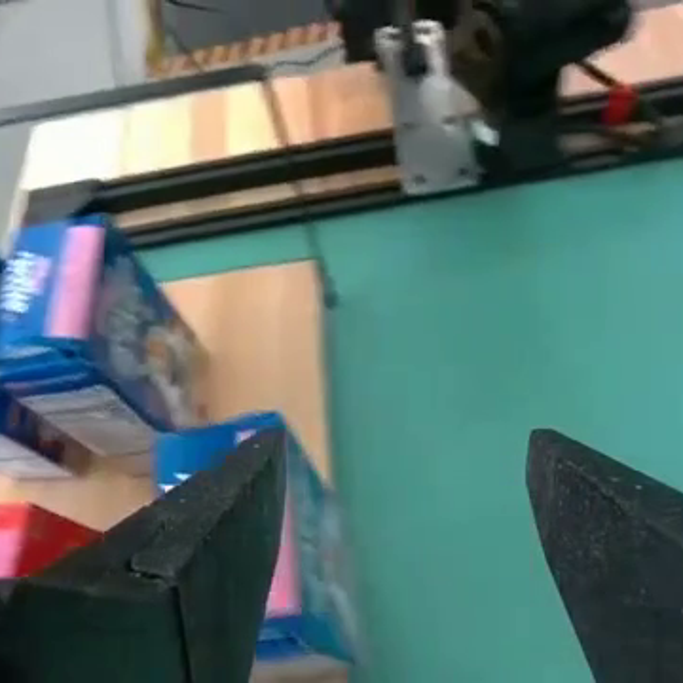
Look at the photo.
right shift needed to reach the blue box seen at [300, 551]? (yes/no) no
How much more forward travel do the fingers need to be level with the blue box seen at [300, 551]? 2.2 inches
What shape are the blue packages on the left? They are rectangular boxes with flat sides.
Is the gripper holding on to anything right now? Nothing that can be seen
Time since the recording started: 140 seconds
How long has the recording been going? It has been going for 140 seconds.
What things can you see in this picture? There are blue boxes, a red box, a green surface, a wooden board, black rails and two dark gripper fingers.
